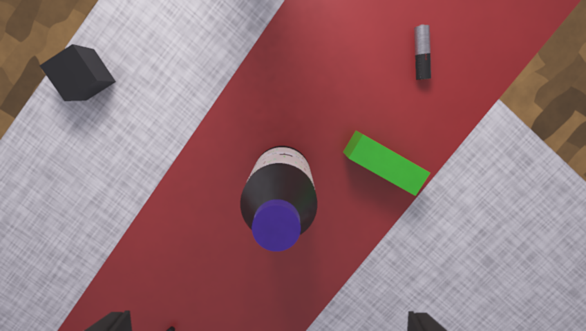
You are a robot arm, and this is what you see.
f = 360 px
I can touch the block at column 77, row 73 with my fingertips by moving 7.5 inches to the left, 3.5 inches up and 9.0 inches forward.
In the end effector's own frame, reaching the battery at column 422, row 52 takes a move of 5.1 inches to the right, 4.3 inches up and 10.1 inches forward.
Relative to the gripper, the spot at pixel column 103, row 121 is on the left.
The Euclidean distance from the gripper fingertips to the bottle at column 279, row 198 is 4.9 inches.
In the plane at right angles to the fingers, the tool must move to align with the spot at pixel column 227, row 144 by 2.5 inches to the left and 0.8 inches up.
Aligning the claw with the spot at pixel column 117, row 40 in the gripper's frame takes 6.6 inches to the left and 4.8 inches up.
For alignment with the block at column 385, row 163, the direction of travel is right.
